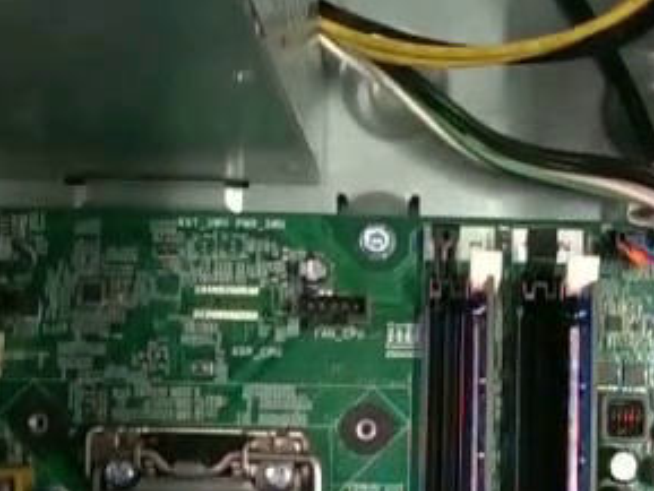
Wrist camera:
For this image, determine the depth of the surface at column 530, row 453. Roughly is fine.
0.19 m

For this image, determine the depth of the surface at column 494, row 166. Roughly is fine.
0.21 m

For this image, determine the depth of the surface at column 637, row 132. Roughly is fine.
0.22 m

